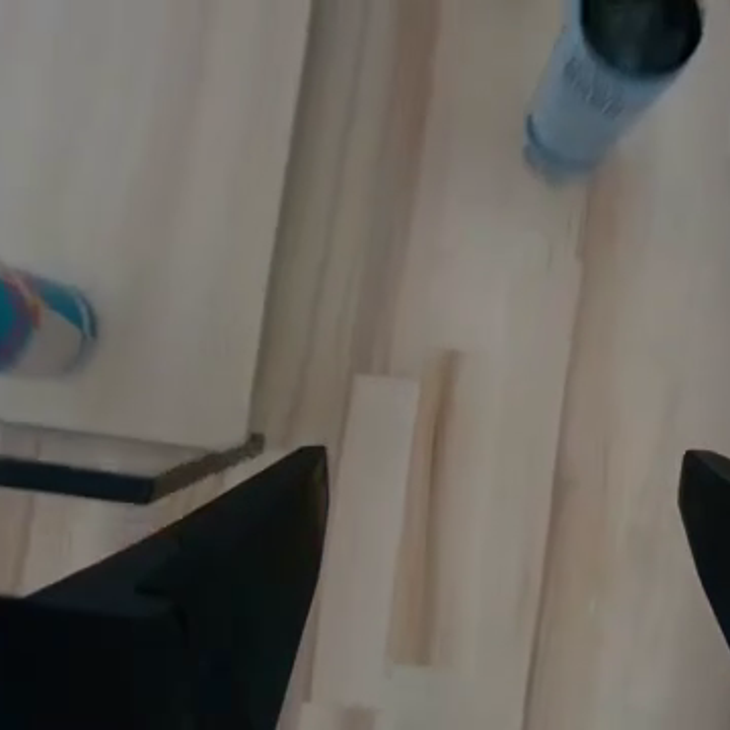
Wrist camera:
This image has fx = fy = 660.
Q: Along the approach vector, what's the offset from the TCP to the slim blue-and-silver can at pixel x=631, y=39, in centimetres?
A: 21.4 centimetres.
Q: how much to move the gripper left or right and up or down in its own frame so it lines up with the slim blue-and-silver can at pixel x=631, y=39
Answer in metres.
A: Right 0.061 metres, then up 0.094 metres.
